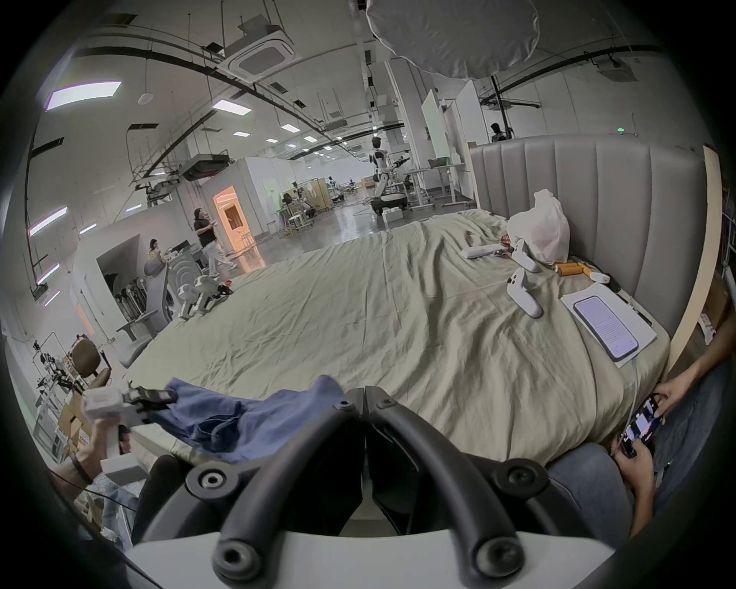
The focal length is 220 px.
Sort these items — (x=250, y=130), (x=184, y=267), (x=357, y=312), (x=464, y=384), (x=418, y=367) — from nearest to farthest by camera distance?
(x=464, y=384) < (x=418, y=367) < (x=357, y=312) < (x=184, y=267) < (x=250, y=130)

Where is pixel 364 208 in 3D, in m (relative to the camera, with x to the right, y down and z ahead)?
(-0.093, -2.277, 5.419)

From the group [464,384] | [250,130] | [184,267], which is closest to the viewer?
[464,384]

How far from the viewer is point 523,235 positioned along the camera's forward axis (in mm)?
505

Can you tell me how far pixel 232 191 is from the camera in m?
5.923

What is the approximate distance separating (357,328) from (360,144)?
753.4cm

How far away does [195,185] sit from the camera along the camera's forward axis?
542.0 cm

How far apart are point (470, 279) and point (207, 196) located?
8.651 metres

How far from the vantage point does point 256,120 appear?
501.5 cm

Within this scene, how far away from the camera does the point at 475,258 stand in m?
0.607

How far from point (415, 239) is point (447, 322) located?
21.39 inches

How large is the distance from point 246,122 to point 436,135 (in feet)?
20.184

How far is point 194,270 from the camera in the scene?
234.5cm

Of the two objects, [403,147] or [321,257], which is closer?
[321,257]

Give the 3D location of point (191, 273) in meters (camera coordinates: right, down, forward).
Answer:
(-2.371, -0.282, 2.290)

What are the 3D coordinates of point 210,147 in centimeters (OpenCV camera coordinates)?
(-518.5, -484.1, 479.1)

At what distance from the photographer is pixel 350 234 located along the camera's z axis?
356.7cm

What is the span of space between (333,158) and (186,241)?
5744 millimetres

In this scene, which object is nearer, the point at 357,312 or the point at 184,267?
the point at 357,312

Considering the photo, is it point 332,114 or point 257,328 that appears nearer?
point 257,328

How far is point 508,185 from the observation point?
691mm

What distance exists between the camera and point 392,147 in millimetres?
5825

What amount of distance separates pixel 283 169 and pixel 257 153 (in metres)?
1.155
